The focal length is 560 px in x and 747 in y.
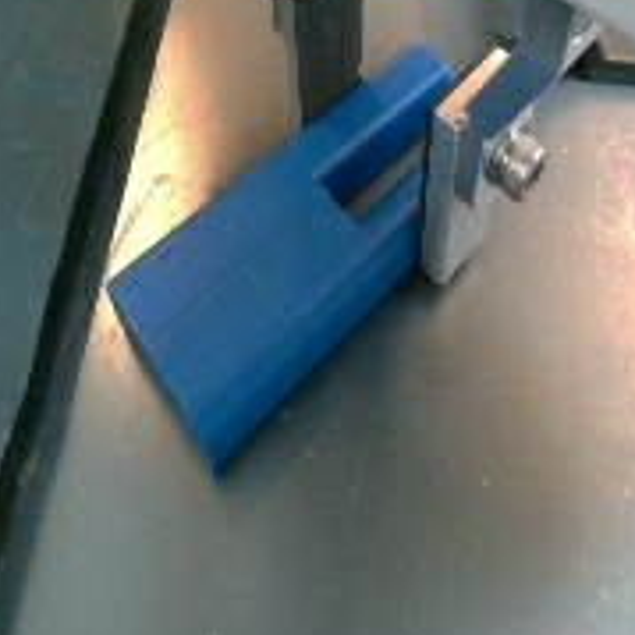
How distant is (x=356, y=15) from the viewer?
15.1 cm

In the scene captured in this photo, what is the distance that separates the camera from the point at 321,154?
15.2 centimetres

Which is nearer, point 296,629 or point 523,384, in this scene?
point 296,629

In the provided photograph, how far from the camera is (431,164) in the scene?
125mm

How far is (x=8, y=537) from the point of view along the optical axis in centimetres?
11.6

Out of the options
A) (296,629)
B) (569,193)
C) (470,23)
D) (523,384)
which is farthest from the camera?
(470,23)

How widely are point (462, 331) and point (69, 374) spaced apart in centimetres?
9.3

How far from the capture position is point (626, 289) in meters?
0.140

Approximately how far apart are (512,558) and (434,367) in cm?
3.6

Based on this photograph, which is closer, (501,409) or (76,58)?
(501,409)

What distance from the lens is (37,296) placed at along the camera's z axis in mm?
125

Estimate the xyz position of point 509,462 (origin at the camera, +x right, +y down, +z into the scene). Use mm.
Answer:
(43, 24, 121)

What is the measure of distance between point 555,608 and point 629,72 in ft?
0.428

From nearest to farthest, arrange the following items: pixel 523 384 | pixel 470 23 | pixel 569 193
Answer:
pixel 523 384
pixel 569 193
pixel 470 23

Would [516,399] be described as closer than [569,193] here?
Yes

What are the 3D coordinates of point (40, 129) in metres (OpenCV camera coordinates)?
(-0.066, -0.034, 0.136)

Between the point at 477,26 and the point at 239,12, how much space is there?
81mm

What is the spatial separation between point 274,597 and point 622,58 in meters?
0.158

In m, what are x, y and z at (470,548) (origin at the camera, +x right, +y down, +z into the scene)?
(0.032, 0.036, 0.114)

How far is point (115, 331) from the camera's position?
0.136m

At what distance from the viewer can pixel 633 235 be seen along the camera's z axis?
5.79 inches

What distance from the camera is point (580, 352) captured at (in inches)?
5.21
